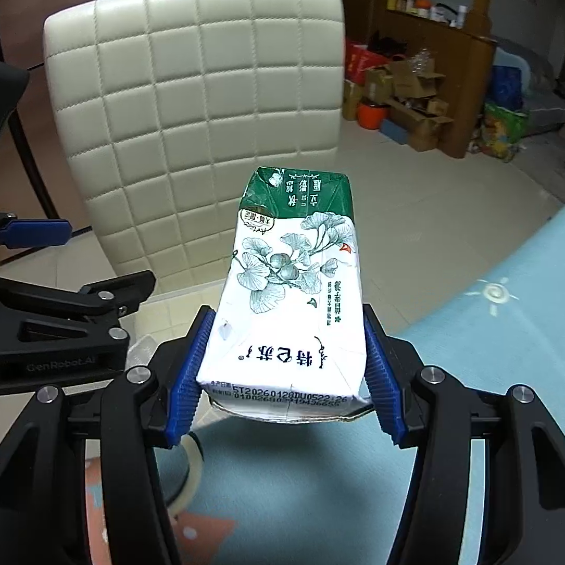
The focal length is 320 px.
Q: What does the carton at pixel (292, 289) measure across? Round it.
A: 5 centimeters
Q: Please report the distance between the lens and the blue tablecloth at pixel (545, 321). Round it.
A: 20 centimeters
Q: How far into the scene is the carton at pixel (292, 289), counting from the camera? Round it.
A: 11 centimeters
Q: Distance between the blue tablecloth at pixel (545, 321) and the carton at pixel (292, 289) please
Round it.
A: 24 centimeters
